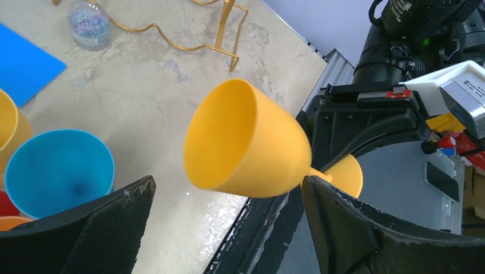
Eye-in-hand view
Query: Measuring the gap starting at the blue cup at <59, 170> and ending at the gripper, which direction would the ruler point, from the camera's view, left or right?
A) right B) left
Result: A
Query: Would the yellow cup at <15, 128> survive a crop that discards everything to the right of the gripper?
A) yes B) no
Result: A
